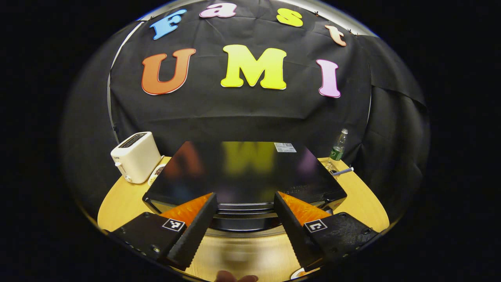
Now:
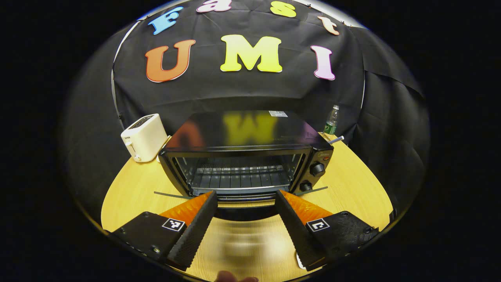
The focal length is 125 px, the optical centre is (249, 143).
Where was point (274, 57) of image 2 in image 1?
[278, 73]
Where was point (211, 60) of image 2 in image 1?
[211, 73]
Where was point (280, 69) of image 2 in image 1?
[284, 86]
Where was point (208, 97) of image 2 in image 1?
[206, 115]
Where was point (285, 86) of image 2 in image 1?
[289, 105]
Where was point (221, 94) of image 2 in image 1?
[220, 113]
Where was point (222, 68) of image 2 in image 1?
[223, 83]
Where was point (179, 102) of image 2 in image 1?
[175, 119]
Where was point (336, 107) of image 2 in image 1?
[344, 131]
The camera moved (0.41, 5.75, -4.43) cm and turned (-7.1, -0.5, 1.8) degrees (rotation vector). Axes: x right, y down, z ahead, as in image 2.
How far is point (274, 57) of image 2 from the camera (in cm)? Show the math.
Same point in image 1: (278, 73)
Lens distortion: too large to triangulate
Depth by eye ≈ 50.5 cm
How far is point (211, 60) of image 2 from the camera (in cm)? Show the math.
Same point in image 1: (211, 73)
Lens distortion: too large to triangulate
Depth by eye ≈ 48.1 cm
